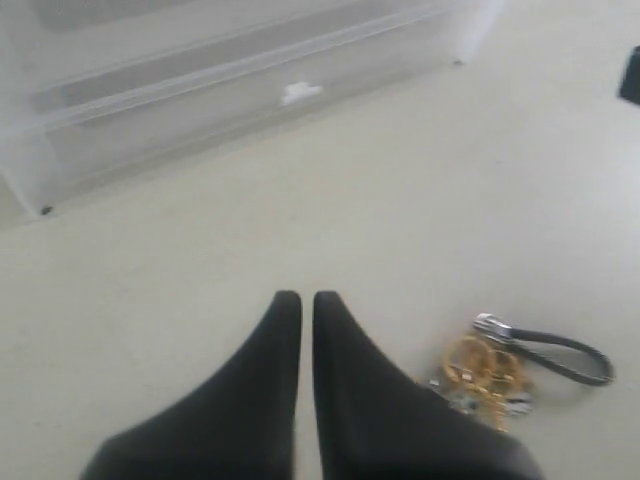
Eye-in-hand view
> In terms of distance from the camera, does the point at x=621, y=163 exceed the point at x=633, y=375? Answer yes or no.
yes
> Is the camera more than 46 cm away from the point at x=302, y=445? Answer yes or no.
no
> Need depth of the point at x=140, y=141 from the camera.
about 30.4 cm
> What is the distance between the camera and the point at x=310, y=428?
about 26.4 cm
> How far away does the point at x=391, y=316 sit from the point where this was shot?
about 30.4 cm
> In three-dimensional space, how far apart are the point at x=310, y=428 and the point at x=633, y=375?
about 20.2 cm
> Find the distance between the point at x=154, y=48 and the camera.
about 25.4 cm
